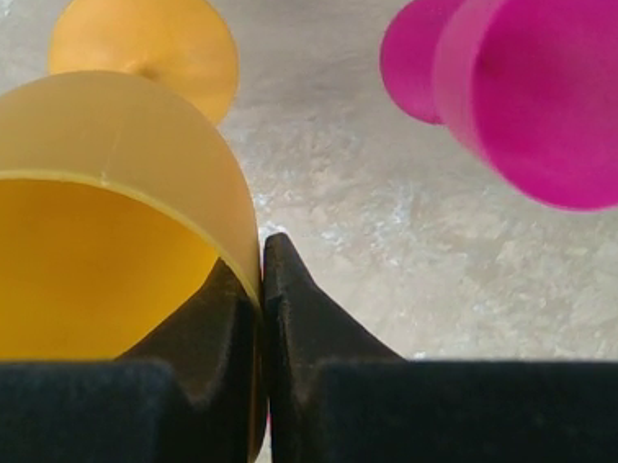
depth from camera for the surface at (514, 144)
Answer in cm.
27.5 cm.
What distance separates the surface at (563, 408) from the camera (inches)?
1.4 in.
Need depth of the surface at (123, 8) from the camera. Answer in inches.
8.6 in.
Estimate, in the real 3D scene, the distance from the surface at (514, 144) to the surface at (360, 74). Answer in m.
0.116 m.
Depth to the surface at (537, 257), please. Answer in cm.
40.4 cm.
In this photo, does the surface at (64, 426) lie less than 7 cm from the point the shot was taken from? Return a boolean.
True
